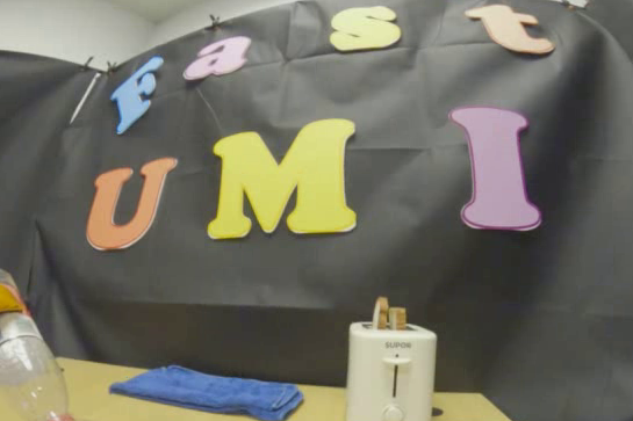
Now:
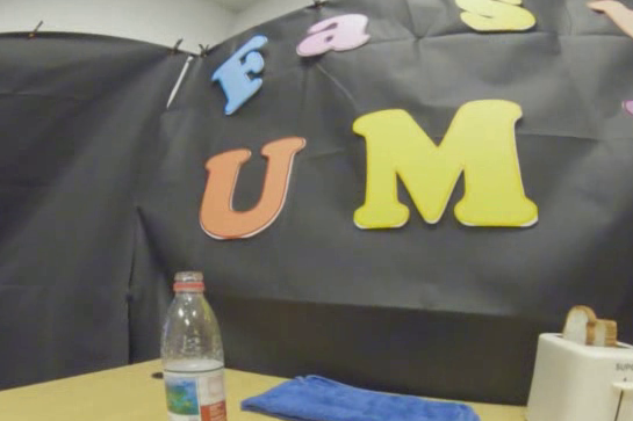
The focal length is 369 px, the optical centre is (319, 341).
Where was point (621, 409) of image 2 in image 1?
[399, 382]
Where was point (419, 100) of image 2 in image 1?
[270, 122]
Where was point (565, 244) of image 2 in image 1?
[378, 245]
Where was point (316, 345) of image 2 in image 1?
[176, 340]
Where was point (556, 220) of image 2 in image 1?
[371, 225]
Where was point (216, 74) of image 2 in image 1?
[115, 94]
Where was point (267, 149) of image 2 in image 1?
[146, 168]
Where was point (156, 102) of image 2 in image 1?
[60, 119]
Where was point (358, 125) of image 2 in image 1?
[217, 147]
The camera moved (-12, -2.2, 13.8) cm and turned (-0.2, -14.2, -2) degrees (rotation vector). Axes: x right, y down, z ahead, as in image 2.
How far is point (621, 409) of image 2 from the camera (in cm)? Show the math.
In image 1: (399, 382)
Lens distortion: too large to triangulate
Estimated depth ≈ 30.9 cm
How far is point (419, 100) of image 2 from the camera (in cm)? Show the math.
In image 1: (270, 122)
Lens distortion: too large to triangulate
Estimated depth ≈ 59.9 cm
